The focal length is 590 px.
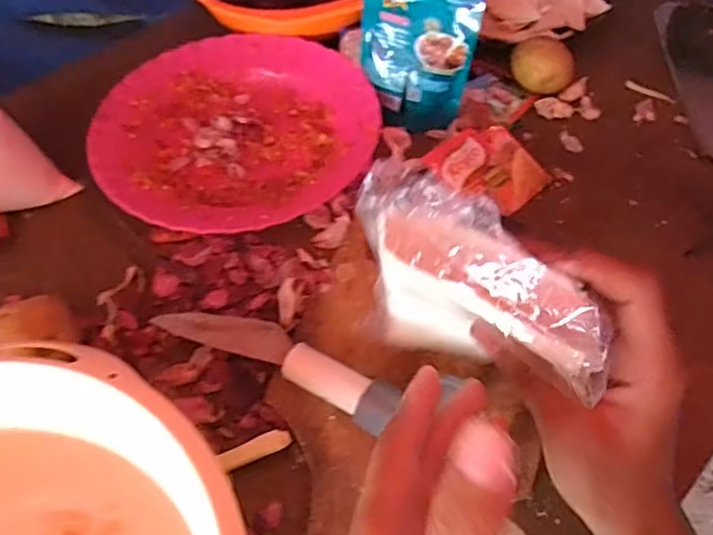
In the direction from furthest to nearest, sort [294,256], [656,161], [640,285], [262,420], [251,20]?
[251,20]
[656,161]
[294,256]
[262,420]
[640,285]

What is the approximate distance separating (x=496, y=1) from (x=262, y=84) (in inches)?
9.52

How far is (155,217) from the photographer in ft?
1.374

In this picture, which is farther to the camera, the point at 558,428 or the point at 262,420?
the point at 262,420

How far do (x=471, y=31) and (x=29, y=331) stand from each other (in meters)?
0.357

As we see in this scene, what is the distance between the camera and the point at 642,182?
0.465 meters

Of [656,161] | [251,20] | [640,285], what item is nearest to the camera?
[640,285]

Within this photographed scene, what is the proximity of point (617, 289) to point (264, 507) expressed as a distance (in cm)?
22.3

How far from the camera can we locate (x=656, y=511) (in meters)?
0.253

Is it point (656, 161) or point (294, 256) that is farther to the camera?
point (656, 161)

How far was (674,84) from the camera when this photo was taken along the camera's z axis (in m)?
0.529

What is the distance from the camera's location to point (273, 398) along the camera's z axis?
359 mm

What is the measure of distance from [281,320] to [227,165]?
152 millimetres

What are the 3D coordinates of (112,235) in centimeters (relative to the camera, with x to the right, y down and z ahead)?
(-17.7, -2.4, 44.6)

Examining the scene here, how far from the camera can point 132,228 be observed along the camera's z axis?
447 mm

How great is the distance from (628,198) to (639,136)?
0.076m

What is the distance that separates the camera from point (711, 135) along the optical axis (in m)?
0.490

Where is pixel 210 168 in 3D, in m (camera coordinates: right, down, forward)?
(-0.113, -0.077, 0.475)

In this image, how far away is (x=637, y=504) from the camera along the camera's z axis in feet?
0.824

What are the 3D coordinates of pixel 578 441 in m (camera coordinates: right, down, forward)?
(0.095, 0.074, 0.248)

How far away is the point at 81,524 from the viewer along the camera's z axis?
1.081ft

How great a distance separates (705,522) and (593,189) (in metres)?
0.853

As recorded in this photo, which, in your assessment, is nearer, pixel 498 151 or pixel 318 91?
pixel 498 151
